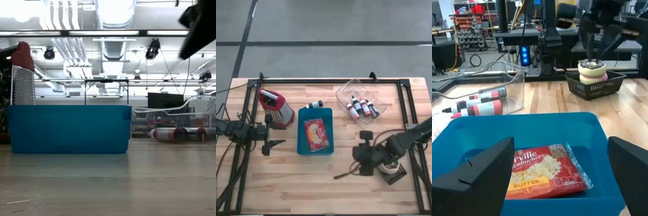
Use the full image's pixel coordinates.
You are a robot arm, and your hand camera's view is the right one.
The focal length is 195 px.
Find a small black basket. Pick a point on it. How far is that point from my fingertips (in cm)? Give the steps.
Where the fingertips would meet: pixel (562, 143), depth ≈ 11.0 cm
Small black basket: pixel (600, 89), depth ≈ 55.8 cm
Ahead = object depth - fingertip depth = 55.8 - 11.0 = 44.8 cm
Right of the fingertips ≈ 14.9 cm
Down from the fingertips ≈ -7.7 cm
Straight-line distance = sqrt(ahead^2 + right^2 + down^2) = sqrt(44.8^2 + 14.9^2 + (-7.7)^2) = 47.8 cm
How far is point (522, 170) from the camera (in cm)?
29.1
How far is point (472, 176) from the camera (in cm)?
6.2
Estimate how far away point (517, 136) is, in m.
0.360
